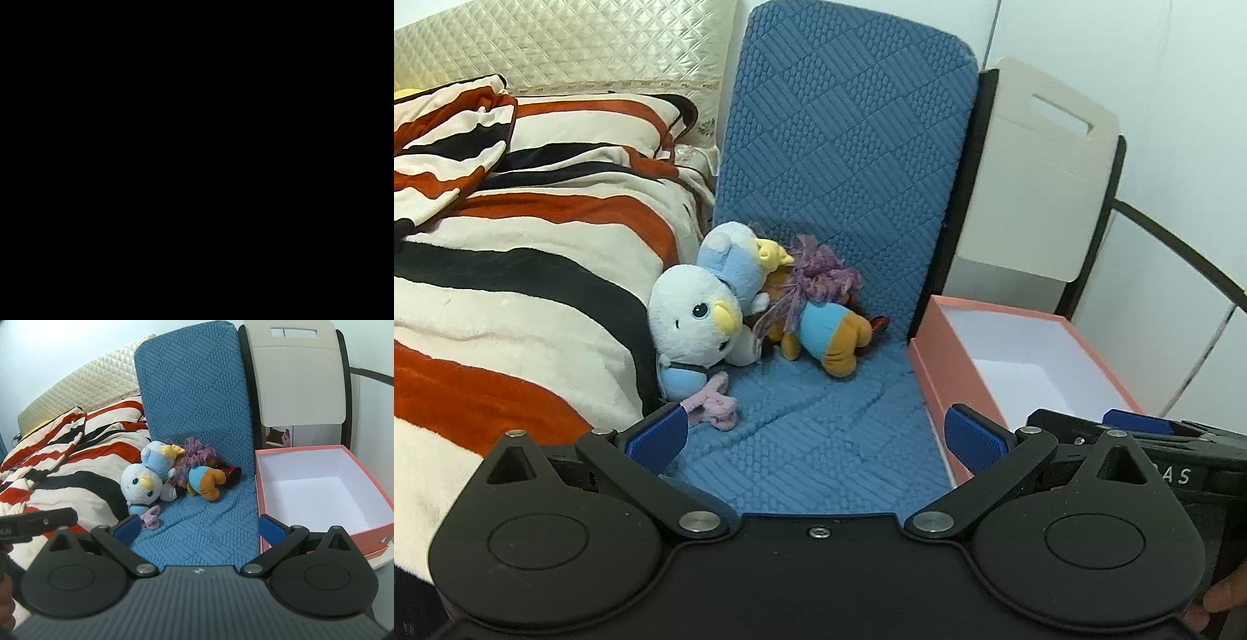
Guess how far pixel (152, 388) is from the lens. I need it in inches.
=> 21.3
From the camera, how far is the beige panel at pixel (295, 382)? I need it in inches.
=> 16.2
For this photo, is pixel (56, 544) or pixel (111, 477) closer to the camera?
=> pixel (56, 544)
